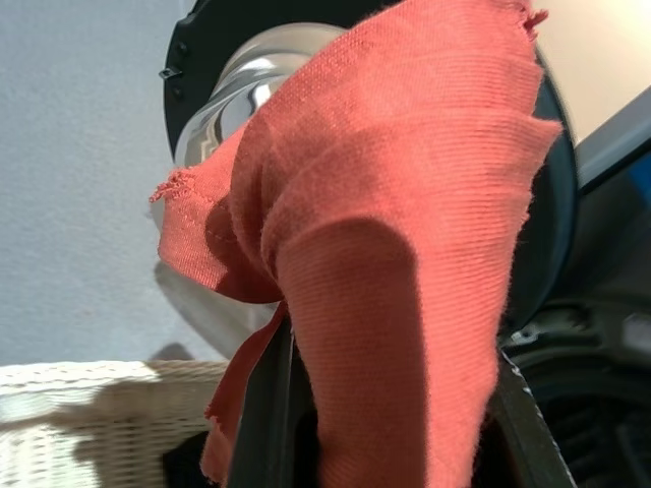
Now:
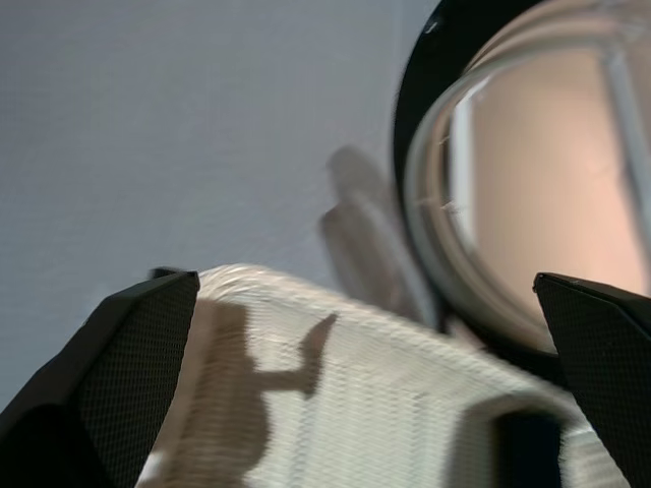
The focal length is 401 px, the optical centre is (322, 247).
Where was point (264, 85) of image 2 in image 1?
[45, 146]
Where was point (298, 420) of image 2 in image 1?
out of view
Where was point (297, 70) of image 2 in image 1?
[80, 122]
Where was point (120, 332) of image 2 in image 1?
on the gripper
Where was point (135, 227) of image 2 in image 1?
out of view
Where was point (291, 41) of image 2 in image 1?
[65, 93]
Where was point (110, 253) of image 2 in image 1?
out of view
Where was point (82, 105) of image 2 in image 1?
out of view
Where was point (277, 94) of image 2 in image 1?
[62, 151]
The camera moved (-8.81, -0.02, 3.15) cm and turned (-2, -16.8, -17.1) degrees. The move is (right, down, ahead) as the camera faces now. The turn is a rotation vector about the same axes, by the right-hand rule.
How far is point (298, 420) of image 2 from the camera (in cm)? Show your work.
In image 1: out of view, so can't triangulate
Depth by eye ≈ 28.6 cm
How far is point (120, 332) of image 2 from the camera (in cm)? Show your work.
In image 1: it moves with the camera, so can't triangulate
Depth by eye ≈ 7.4 cm
